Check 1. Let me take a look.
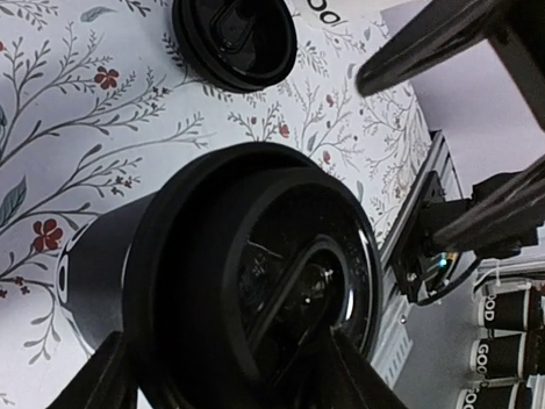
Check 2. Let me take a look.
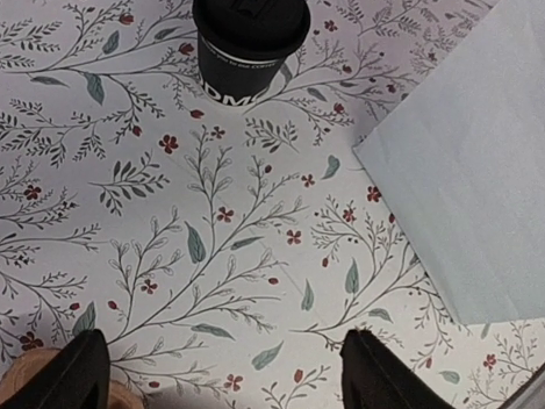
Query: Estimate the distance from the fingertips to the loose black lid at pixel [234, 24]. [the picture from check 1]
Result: 21.1 centimetres
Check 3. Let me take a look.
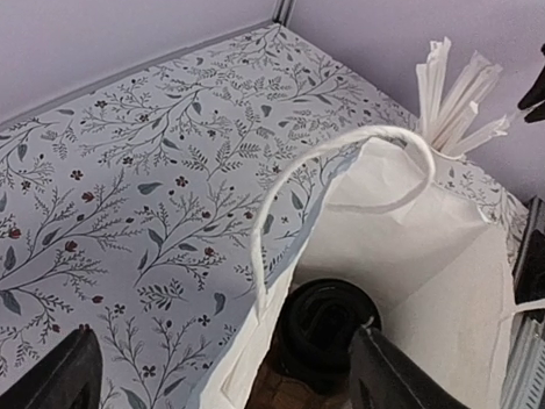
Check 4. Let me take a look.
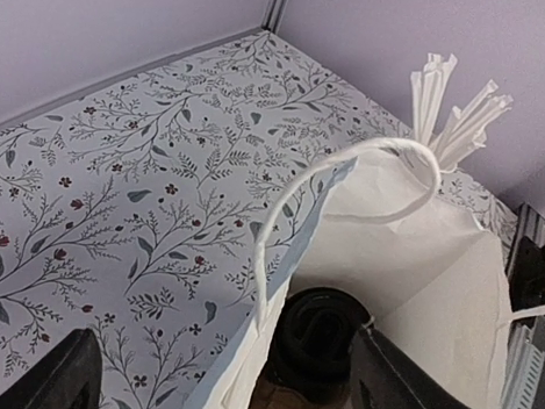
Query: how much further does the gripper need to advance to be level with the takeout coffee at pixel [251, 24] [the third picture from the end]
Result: 21.1 centimetres
